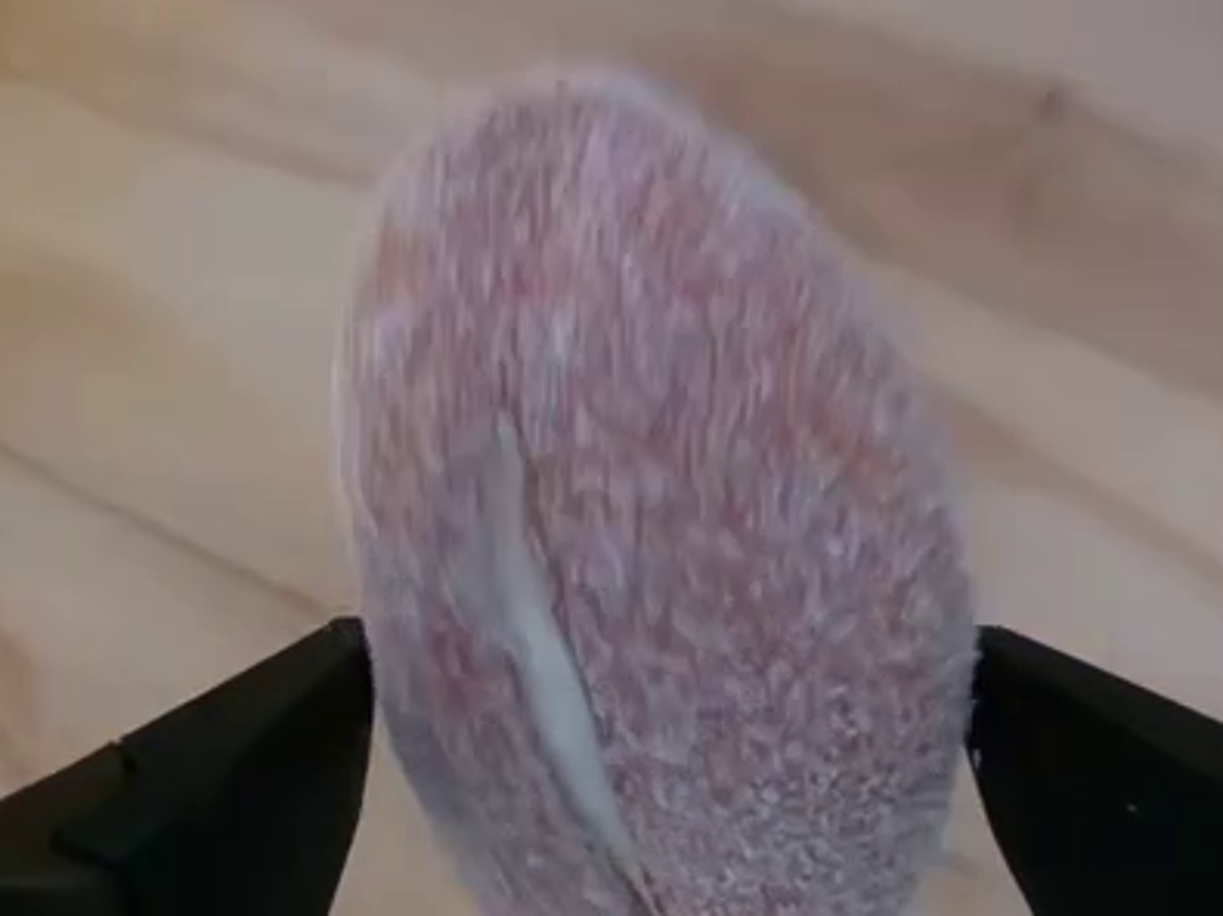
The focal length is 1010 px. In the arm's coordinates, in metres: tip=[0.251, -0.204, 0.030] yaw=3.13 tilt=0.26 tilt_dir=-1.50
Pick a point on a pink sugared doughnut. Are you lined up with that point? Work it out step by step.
Pink sugared doughnut: pixel (654, 536)
Going straight down, the gripper lands at: (673, 664)
Offset right in the image ≈ -0.003 m
Offset up in the image ≈ 0.015 m
Image right, in the arm's axes = (cos(yaw), sin(yaw)) = (cos(3.13), sin(3.13)) = (-1.000, 0.012)
Image up, in the arm's axes = (-sin(yaw), cos(yaw)) = (-0.012, -1.000)
Move = offset right × image right + offset up × image up = -0.003 × (-1.000, 0.012) + 0.015 × (-0.012, -1.000) = (0.003, -0.015) m
Goal = tip + move = (0.251, -0.204) + (0.003, -0.015) = (0.254, -0.219) m
Length of the move = √(0.003² + (-0.015)²) = 0.015 m
Lined up (within 0.02 m)? 0.015 < 0.02, so yes
